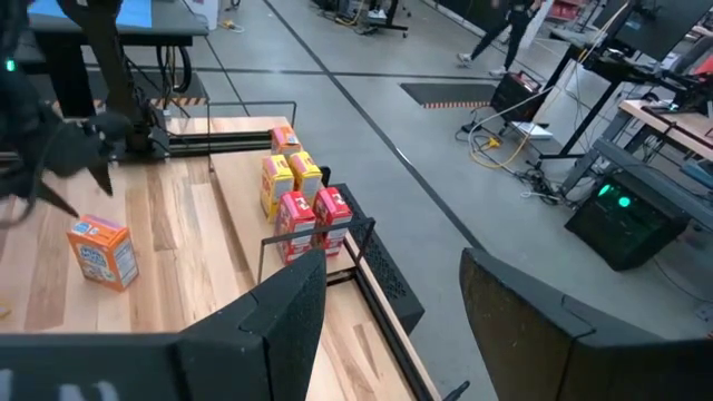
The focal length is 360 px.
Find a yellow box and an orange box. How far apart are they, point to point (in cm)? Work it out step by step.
Yellow box: pixel (305, 170), depth ≈ 71.1 cm
Orange box: pixel (100, 240), depth ≈ 53.8 cm
Offset across the image ≈ 30.7 cm
Depth offset = 71.1 - 53.8 = 17.3 cm
Straight-line distance = √(offset across the image² + depth offset²) = √(30.7² + 17.3²) = 35.2 cm
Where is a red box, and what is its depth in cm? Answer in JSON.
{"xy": [332, 212], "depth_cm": 65.1}
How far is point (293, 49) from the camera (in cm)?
387.1
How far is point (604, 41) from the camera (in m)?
2.530
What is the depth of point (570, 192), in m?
2.848
